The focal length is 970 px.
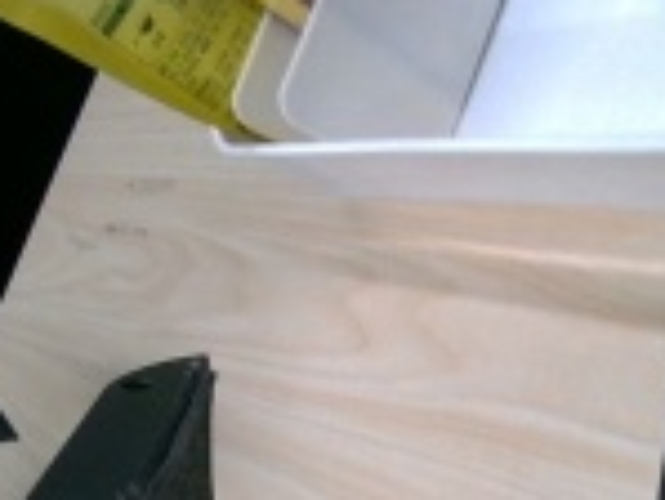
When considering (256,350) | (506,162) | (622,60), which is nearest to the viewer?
(506,162)

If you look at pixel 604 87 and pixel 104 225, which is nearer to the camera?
pixel 604 87

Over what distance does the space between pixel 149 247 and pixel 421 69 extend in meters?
0.198

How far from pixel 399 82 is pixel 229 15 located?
0.053m

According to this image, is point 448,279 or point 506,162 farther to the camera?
point 448,279

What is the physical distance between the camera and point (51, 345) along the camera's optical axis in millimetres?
498

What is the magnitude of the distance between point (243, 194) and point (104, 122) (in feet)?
0.631

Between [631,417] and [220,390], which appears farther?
[220,390]

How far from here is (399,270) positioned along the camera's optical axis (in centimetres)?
30.6

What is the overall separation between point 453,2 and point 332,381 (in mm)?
122

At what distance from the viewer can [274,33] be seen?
293 millimetres

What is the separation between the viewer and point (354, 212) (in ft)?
1.106

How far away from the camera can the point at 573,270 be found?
0.251 meters

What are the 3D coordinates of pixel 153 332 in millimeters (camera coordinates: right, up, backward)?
(-77, -36, -417)

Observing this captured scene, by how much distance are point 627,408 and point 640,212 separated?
0.046 m

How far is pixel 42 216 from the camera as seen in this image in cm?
58.3

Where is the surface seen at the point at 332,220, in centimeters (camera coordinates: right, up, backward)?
(0.0, 1.0, -34.6)

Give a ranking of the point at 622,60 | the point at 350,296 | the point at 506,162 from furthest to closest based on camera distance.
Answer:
the point at 350,296, the point at 622,60, the point at 506,162

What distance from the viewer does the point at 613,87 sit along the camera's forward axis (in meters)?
0.265

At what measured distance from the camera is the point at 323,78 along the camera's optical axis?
0.907 ft

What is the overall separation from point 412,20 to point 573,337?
0.358 ft

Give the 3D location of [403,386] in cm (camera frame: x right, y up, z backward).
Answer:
(2.1, -4.0, -28.3)

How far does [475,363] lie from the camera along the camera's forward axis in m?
0.264
